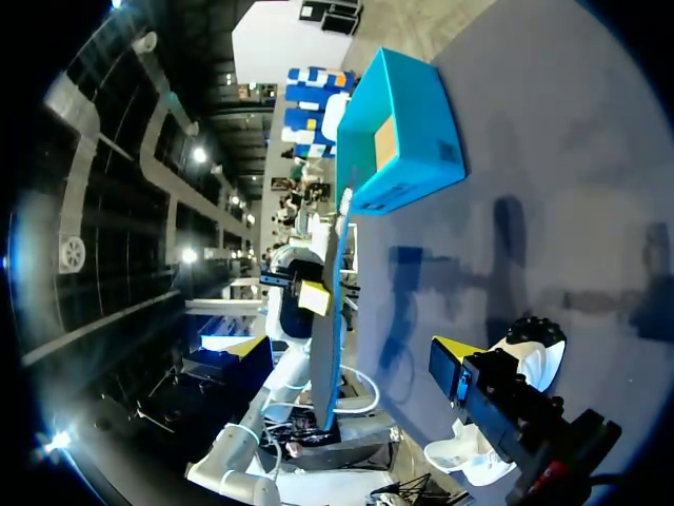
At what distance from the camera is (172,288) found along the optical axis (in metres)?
4.516

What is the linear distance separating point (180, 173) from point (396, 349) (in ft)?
22.455

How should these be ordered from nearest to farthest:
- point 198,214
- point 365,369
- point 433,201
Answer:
point 433,201
point 365,369
point 198,214

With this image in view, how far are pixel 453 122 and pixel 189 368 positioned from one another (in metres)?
0.479

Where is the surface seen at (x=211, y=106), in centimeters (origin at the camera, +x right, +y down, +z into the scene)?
(-447.4, -484.6, 473.9)

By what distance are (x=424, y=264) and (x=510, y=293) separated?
0.732 ft

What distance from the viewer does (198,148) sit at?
5024 mm

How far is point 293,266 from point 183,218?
22.077 feet

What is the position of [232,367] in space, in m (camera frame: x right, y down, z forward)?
(-0.046, 0.042, 0.070)

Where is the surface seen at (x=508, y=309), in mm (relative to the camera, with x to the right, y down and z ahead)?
(229, 73, 260)

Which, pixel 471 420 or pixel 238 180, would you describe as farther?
pixel 238 180

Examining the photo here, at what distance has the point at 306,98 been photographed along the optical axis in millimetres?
2936

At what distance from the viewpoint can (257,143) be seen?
6.478 meters

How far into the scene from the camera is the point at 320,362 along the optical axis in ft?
0.631

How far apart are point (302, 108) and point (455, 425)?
431.5 cm

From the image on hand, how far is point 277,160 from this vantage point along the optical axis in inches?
244.05

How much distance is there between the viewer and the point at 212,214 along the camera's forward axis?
6248mm

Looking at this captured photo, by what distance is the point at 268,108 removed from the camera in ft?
17.283

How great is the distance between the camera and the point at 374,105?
51.0 centimetres

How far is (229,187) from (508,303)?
845.2 centimetres

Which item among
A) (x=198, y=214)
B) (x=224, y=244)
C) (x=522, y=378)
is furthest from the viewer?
(x=224, y=244)

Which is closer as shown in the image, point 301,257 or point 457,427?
point 457,427

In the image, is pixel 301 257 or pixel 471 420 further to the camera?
pixel 301 257
